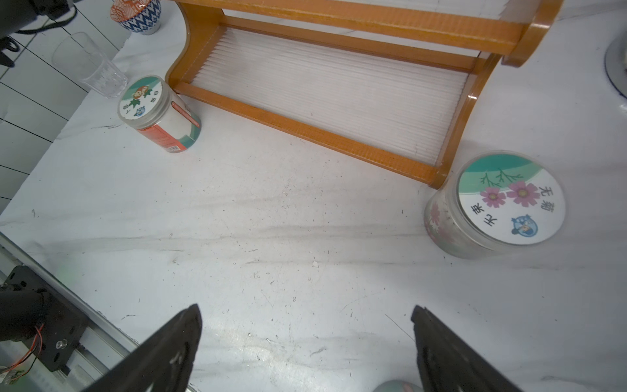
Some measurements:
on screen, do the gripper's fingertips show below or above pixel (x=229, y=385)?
Above

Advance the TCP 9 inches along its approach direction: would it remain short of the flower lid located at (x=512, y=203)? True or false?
False

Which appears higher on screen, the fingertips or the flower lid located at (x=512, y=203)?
The flower lid located at (x=512, y=203)

